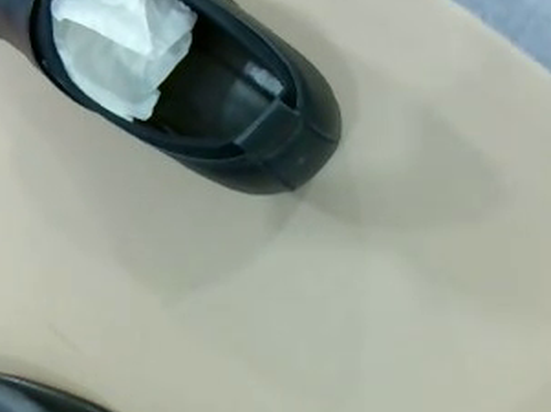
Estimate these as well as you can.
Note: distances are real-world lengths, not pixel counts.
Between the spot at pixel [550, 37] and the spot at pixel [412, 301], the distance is 98.5 cm.
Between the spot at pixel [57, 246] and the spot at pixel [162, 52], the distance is 14.0 cm.
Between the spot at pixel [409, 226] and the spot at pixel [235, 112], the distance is 10.3 cm.
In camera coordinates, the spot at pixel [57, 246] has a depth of 36.5 cm.
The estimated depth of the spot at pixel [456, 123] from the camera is 32.4 cm.
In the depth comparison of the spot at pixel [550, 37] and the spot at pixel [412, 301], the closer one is the spot at pixel [412, 301].
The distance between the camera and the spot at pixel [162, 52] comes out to 28.8 cm.
